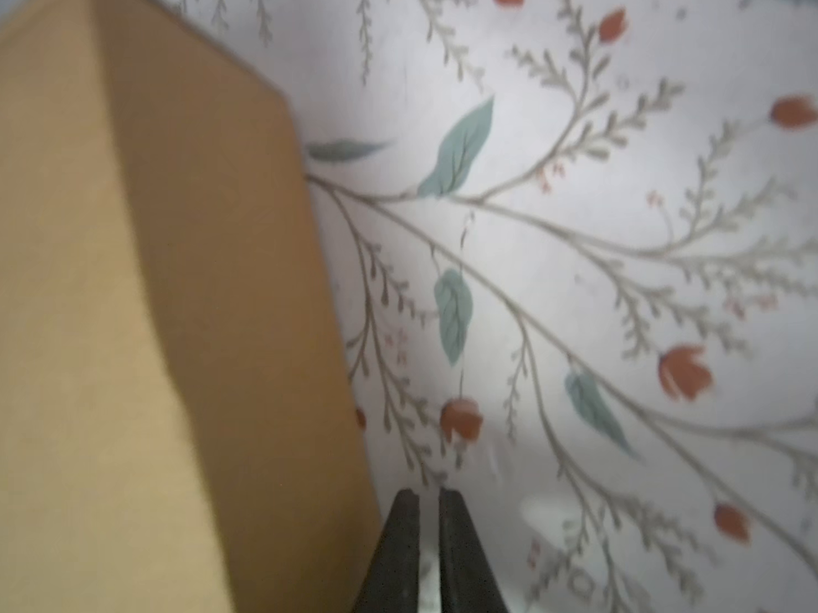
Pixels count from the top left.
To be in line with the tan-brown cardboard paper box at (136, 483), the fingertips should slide 1.9 inches to the left.
